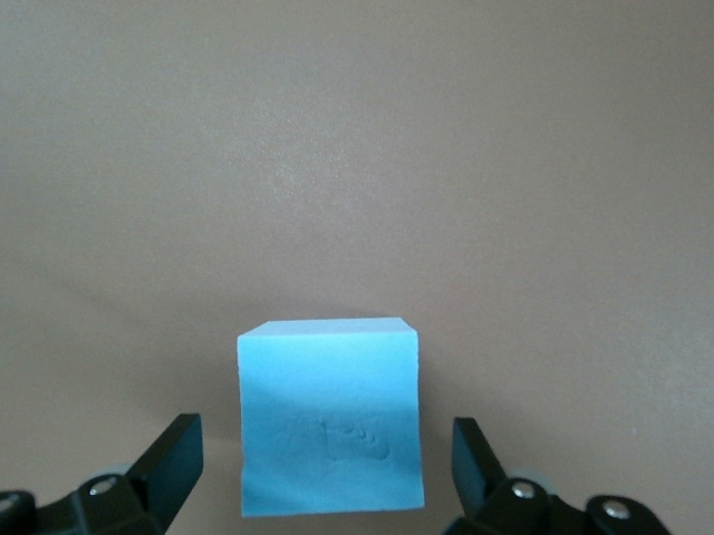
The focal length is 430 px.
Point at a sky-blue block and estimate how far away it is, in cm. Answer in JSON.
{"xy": [330, 392], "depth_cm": 14.6}
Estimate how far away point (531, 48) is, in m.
0.209
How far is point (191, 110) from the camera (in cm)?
20.3
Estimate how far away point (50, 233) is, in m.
0.199
